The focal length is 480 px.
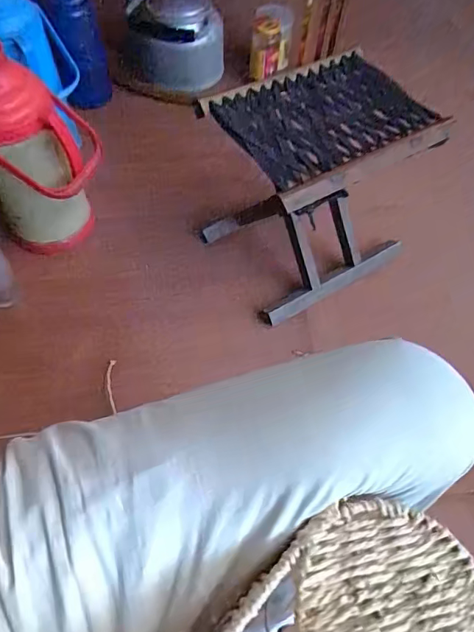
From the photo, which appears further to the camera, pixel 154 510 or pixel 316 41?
pixel 316 41

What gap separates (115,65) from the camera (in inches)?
45.69

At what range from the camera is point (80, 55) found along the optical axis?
3.767ft

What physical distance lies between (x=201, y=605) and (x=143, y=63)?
117.3cm

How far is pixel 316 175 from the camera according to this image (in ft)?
2.118

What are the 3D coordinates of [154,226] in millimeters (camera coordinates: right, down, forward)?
(-172, -185, 990)

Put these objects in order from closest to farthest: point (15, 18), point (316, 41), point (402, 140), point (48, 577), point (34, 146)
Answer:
point (48, 577) → point (402, 140) → point (34, 146) → point (15, 18) → point (316, 41)

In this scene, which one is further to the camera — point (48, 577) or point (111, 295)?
point (111, 295)

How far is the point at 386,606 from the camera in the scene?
0.869 feet

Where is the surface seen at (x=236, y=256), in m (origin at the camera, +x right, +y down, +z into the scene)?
(-0.001, -0.117, 0.948)

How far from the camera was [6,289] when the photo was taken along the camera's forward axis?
2.812ft

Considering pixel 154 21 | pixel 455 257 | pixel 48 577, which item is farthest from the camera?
pixel 154 21

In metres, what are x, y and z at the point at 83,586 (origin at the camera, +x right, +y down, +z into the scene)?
(-0.092, 0.162, 0.286)

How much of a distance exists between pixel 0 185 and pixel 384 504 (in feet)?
2.514

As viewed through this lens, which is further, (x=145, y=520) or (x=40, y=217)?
(x=40, y=217)

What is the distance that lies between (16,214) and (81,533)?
2.313 ft

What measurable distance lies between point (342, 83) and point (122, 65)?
63.8cm

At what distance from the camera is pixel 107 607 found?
0.285 m

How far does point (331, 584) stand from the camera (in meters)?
0.269

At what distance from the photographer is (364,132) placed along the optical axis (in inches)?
27.41

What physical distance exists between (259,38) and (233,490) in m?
1.119

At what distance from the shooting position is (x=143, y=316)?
3.038 ft

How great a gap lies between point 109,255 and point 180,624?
761mm
